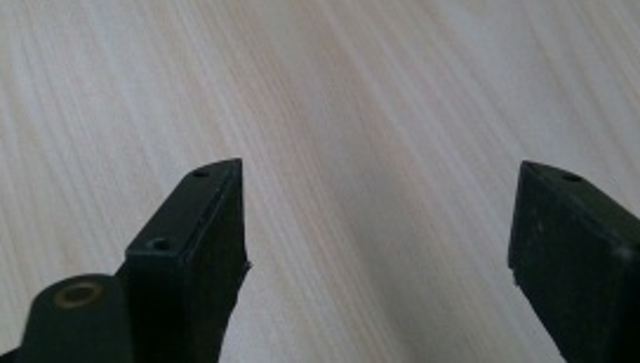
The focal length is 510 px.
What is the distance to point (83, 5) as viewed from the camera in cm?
19.4

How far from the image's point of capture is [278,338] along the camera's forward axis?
0.570 feet

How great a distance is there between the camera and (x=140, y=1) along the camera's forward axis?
0.193 metres

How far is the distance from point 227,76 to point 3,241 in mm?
99

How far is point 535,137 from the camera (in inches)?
6.98

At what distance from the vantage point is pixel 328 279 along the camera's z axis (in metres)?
0.175

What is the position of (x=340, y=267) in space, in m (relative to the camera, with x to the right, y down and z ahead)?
(0.007, 0.029, 0.176)

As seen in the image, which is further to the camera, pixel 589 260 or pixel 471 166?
pixel 471 166

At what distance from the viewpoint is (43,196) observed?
185 mm

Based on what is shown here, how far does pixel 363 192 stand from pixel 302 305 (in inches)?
1.72

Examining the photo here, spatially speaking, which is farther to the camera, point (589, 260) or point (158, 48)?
point (158, 48)

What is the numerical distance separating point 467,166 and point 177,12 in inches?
4.77

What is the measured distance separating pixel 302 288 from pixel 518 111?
0.320 feet

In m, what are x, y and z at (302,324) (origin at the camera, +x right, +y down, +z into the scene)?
(-0.006, 0.048, 0.174)

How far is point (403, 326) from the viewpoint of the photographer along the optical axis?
17.2cm

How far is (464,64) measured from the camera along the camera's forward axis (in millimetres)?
182

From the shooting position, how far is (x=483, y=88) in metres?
0.181

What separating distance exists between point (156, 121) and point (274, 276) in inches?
2.78

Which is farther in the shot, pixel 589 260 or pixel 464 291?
pixel 464 291

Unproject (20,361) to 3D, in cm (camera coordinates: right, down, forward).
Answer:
(-3.4, 2.0, 5.9)
